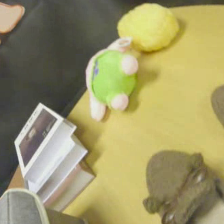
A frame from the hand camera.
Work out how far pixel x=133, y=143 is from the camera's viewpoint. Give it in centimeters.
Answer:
44.8 cm
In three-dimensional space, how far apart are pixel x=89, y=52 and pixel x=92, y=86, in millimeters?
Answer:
402 mm
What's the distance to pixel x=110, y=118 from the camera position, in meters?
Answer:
0.556 m
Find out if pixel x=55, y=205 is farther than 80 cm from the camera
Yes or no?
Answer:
No
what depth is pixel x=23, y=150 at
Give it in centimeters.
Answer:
54.8 cm
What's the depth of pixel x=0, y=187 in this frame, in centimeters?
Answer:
90.1 cm
